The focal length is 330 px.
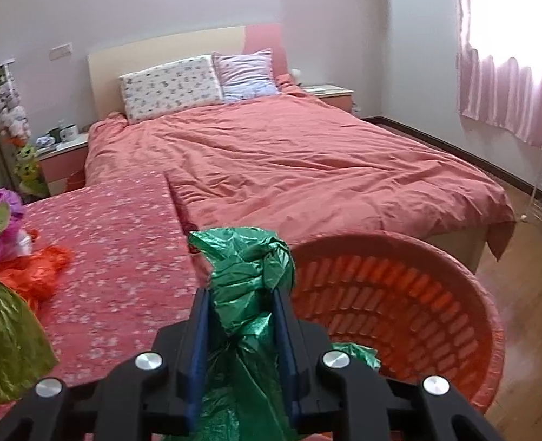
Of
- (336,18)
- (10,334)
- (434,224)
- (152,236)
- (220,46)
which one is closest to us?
(10,334)

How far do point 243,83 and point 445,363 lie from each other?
2.25 m

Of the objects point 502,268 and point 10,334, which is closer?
point 10,334

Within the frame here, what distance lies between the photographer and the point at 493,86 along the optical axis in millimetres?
1854

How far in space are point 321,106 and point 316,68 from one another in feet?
3.17

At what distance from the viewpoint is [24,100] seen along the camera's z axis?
1834 mm

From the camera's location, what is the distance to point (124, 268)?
348 millimetres

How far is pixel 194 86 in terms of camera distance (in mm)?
2097

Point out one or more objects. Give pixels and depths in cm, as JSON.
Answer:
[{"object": "orange basket", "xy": [434, 323], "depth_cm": 36.4}, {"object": "dark green plastic bag", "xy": [239, 406], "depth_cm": 9.5}]

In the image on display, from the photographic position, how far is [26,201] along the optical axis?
203.2 cm

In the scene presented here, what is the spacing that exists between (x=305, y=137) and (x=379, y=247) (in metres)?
1.17

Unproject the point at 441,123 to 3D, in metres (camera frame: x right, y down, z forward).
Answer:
(1.468, -0.809, 2.487)

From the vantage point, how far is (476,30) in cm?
179.9

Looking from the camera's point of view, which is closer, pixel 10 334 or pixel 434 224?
pixel 10 334

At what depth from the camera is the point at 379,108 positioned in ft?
10.26

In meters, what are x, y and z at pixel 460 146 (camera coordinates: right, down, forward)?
(1.571, -0.602, 2.380)

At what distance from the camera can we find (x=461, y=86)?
6.895 ft

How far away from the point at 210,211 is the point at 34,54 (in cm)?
208.4
